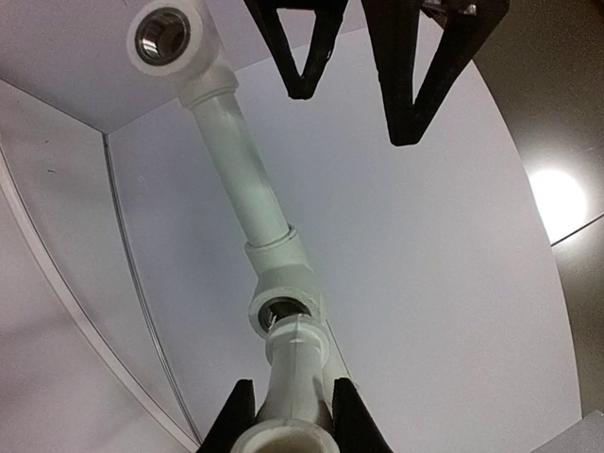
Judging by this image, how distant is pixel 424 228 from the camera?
0.628 meters

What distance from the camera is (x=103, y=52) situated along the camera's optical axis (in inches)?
18.36

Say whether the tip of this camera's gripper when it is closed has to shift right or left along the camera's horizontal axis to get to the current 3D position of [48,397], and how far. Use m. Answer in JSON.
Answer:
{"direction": "left", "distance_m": 0.334}

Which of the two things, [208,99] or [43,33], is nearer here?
[208,99]

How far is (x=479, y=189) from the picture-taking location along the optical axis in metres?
0.621

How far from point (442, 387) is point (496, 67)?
2.580ft

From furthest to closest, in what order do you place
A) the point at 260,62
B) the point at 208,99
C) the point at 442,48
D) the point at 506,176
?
the point at 260,62, the point at 506,176, the point at 208,99, the point at 442,48

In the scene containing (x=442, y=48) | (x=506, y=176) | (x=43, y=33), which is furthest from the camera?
(x=506, y=176)

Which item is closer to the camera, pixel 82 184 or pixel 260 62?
pixel 82 184

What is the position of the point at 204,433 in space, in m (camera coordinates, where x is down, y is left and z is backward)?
(0.483, 0.213, -0.637)

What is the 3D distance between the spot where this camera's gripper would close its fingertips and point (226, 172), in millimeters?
121

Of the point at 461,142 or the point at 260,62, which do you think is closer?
the point at 461,142

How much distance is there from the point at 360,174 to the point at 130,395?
61.6 cm

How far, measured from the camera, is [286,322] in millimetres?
122

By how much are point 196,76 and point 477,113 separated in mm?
698

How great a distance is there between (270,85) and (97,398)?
704 mm

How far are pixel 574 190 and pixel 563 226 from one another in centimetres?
10.8

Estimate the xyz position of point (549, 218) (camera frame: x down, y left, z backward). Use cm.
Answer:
(-2.1, -60.8, -61.2)

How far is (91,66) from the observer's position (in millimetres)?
482

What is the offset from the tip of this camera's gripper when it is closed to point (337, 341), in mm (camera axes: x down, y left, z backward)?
(179, -83, -534)

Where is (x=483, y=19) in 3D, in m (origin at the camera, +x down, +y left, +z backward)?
(-0.080, -0.073, -0.093)

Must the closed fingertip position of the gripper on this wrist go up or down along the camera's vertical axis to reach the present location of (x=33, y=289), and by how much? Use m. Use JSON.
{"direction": "down", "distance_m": 0.038}

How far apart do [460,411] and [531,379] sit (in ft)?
0.646

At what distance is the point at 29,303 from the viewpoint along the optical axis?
1.127ft

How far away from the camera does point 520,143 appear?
0.635m

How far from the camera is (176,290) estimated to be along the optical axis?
672 mm

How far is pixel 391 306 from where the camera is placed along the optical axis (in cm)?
62.3
